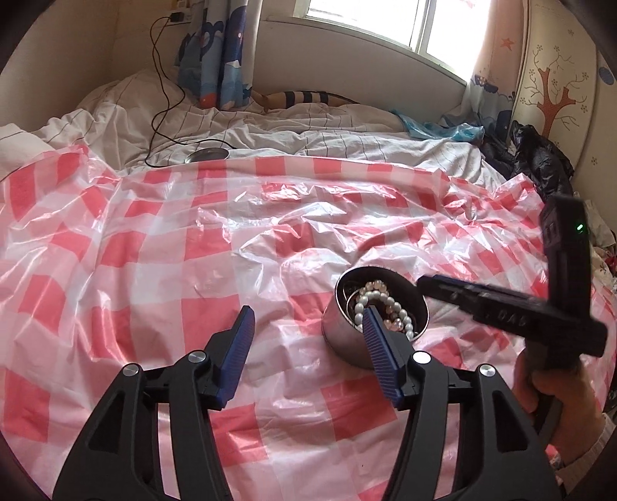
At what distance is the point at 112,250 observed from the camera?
0.218 metres

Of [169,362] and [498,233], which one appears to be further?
[498,233]

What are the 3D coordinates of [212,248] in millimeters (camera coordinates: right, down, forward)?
(-108, -3, 258)

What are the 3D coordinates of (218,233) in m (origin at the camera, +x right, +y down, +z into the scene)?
(-0.109, -0.022, 0.281)

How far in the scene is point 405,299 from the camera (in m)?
0.239

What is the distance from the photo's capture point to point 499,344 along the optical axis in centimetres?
20.7

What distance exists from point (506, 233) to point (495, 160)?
0.620 meters

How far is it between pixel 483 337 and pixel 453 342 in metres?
0.048

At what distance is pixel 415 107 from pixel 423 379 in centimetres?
130.1

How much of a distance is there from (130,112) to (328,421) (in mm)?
720

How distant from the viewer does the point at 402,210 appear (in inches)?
16.84

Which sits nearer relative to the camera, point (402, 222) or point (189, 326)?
point (189, 326)

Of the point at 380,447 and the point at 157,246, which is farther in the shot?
the point at 157,246

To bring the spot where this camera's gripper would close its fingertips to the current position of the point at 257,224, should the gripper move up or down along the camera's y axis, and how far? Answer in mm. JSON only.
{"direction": "up", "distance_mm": 70}

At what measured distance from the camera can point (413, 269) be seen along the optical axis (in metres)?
0.302

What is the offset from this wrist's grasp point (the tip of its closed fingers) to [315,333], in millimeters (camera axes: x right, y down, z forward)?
(9, 44, 89)

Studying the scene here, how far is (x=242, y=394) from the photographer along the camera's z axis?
16.7cm

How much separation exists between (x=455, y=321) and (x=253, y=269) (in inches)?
9.76

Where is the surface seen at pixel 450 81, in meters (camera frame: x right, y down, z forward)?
(0.777, -0.918, 0.859)

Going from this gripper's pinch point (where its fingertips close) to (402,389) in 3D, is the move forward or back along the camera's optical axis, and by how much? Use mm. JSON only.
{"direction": "back", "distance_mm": 69}

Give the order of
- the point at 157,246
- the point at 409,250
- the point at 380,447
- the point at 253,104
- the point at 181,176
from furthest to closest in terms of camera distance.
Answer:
the point at 253,104
the point at 181,176
the point at 409,250
the point at 157,246
the point at 380,447

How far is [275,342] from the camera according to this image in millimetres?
200

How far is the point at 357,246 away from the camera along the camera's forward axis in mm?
326

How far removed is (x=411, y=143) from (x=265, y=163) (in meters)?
0.512

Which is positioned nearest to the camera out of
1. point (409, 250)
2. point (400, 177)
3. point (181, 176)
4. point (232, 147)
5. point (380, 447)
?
point (380, 447)

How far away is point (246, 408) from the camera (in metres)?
0.155

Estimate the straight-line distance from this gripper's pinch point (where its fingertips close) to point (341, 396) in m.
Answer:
0.100
